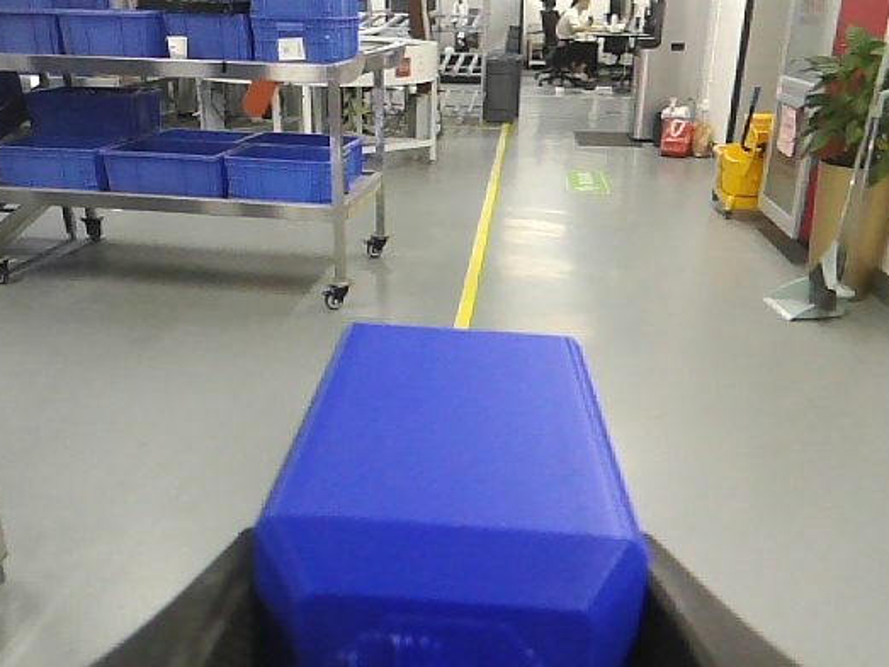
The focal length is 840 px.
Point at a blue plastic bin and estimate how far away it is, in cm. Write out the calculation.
Pixel: (452, 553)
Opposite edges: (255, 570), (646, 570)
Size in the image = 646 - 255 = 391 px
Real size ≈ 4.5 cm
Depth = focal length · real size / size in the image = 840 · 4.5 / 391 = 9.7 cm
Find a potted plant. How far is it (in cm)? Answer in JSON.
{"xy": [837, 106], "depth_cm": 327.2}
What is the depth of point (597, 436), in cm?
12.0
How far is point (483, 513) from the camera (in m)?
0.10
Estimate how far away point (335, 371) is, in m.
0.14
